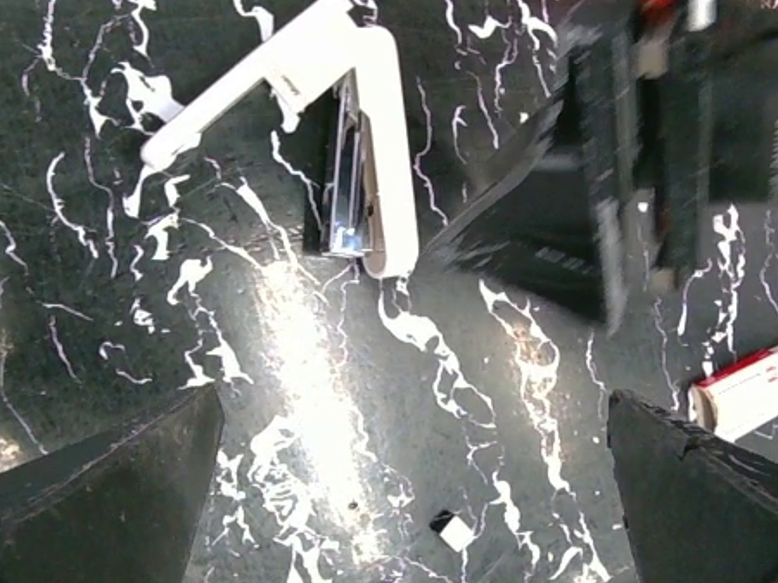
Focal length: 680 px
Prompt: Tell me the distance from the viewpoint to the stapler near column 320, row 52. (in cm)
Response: 26.7 cm.

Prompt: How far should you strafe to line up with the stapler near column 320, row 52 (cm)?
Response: Left 3.8 cm.

